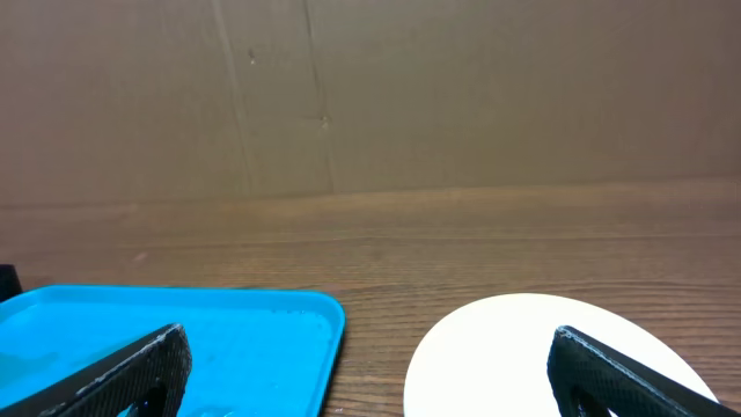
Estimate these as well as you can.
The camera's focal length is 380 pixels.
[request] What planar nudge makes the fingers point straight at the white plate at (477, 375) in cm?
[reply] right: 9 cm, down: 17 cm
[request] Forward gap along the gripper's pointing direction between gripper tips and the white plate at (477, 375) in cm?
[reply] 14 cm
